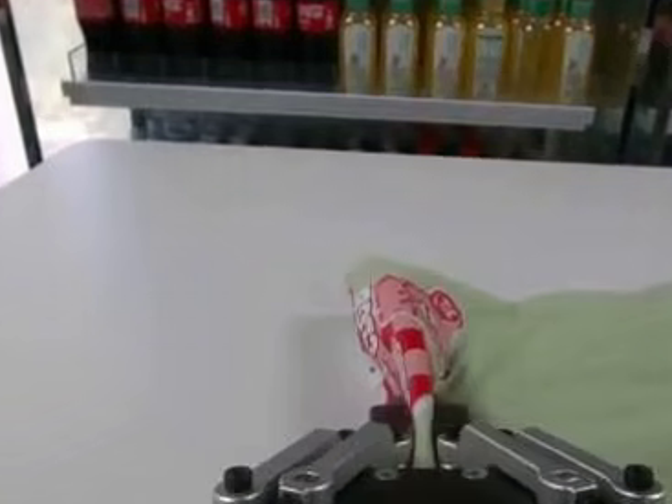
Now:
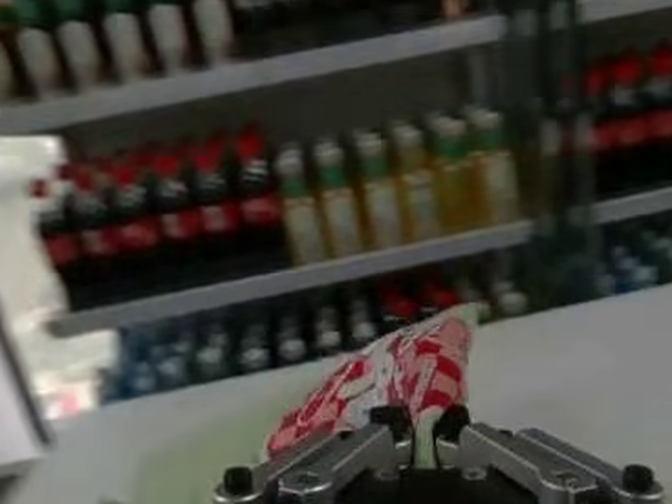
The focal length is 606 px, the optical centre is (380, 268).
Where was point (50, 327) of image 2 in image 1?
[64, 88]
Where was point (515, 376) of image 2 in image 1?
[571, 212]
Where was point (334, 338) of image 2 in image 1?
hidden
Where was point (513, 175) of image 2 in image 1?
[590, 53]
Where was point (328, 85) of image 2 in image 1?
out of view
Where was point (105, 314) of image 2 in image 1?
[126, 90]
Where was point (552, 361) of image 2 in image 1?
[614, 209]
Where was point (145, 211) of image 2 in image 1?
out of view
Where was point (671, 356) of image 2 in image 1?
out of view
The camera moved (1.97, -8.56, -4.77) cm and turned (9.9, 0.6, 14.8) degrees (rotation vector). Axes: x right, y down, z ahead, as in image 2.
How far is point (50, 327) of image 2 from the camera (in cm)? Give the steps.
Same point in image 1: (64, 88)
Lens distortion: small
Without the rotation = (64, 88) rotated by (-9.9, -0.6, -14.8) degrees = (42, 280)
Shift in y = 280 - 327 = -47 px
Pixels from centre = 280 - 268 = 12 px
Depth = (focal length * move down - pixels from centre * move ahead) / shift = (606 * (-8.56) - 12 * (-4.77)) / (-47) = (-5187.36 - (-57.24)) / (-47) = -5130.12 / (-47) = 109.2 cm
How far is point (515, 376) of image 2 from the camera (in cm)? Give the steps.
Same point in image 1: (571, 212)
Lens distortion: small
Without the rotation = (571, 212) rotated by (-9.9, -0.6, -14.8) degrees = (556, 270)
Shift in y = 270 - 376 = -106 px
Pixels from centre = 270 - 268 = 2 px
Depth = (focal length * move down - pixels from centre * move ahead) / shift = (606 * (-8.56) - 2 * (-4.77)) / (-106) = (-5187.36 - (-9.54)) / (-106) = -5177.82 / (-106) = 48.8 cm
